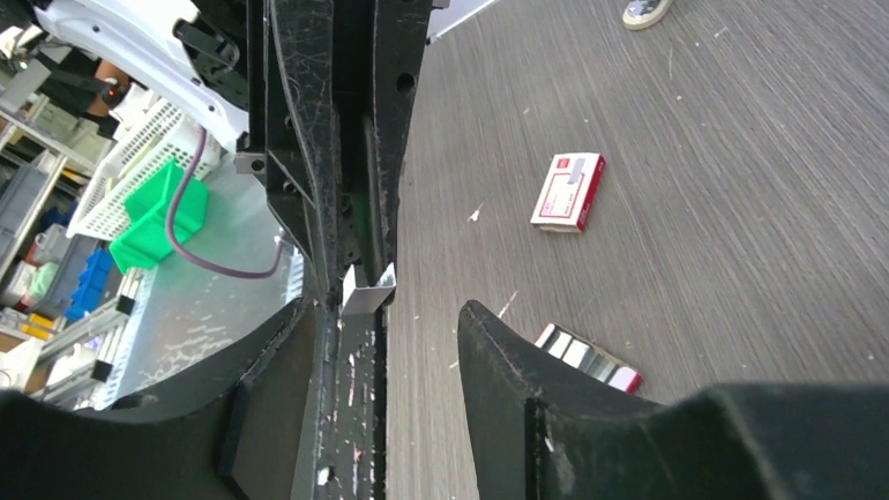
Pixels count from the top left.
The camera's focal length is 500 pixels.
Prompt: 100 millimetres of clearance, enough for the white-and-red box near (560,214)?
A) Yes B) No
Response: A

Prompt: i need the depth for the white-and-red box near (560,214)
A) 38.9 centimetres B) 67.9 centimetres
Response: A

